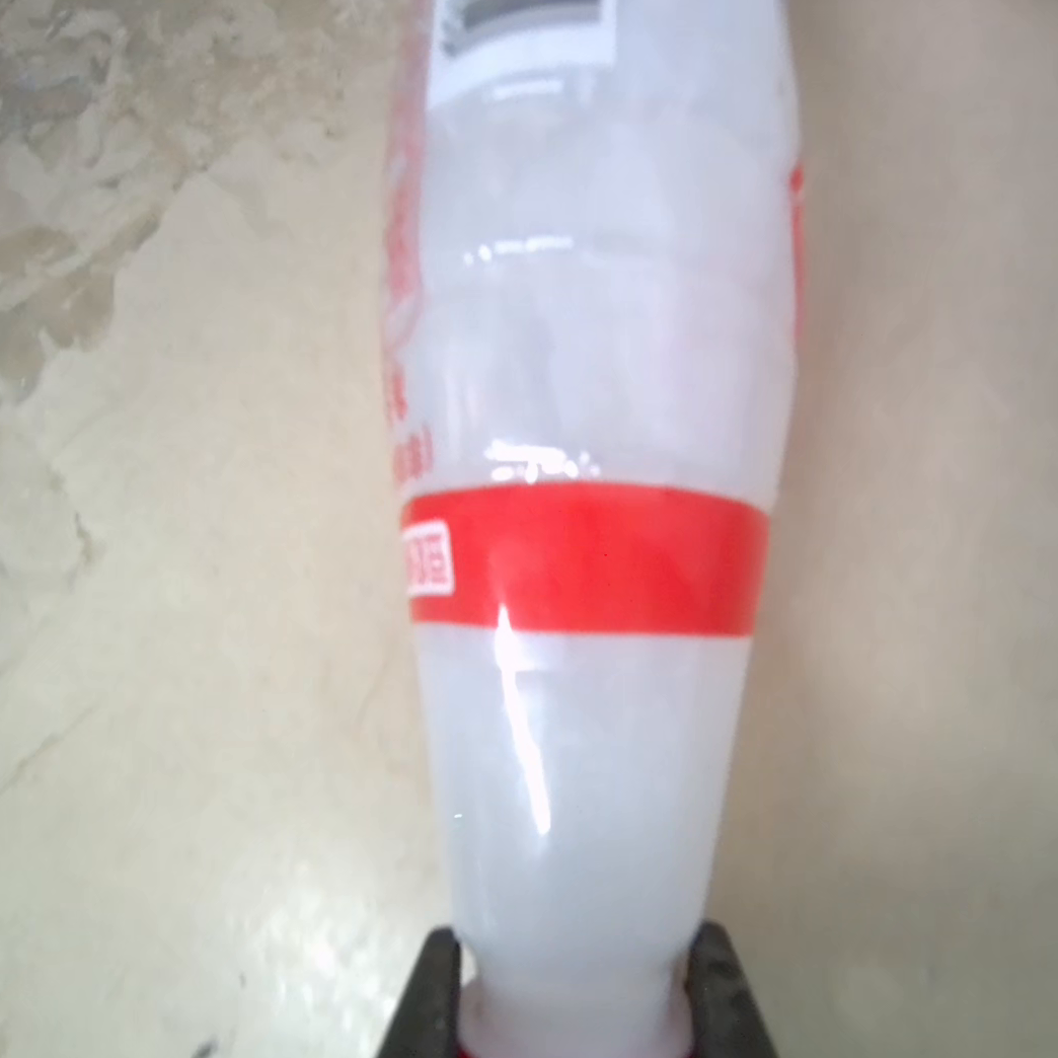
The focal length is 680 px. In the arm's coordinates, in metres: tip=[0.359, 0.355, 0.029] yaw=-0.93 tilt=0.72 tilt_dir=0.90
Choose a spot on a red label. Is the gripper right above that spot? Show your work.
Red label: at (569, 558)
Where the gripper would land: (571, 988)
Error right in the picture ~ 0.006 m
Error up in the picture ~ 0.049 m
Picture right, in the arm's axes = (cos(yaw), sin(yaw)) = (cos(-0.93), sin(-0.93)) = (0.598, -0.802)
Picture up, in the arm's axes = (-sin(yaw), cos(yaw)) = (0.802, 0.598)
Move = error right * picture right + error up * picture up = 0.006 * (0.598, -0.802) + 0.049 * (0.802, 0.598) = (0.043, 0.024) m
New position = tip + move = (0.359, 0.355) + (0.043, 0.024) = (0.402, 0.379) m
Length of the move = sqrt(0.043**2 + 0.024**2) = 0.049 m
Lined up (within 0.02 m)? 0.049 >= 0.02, so no
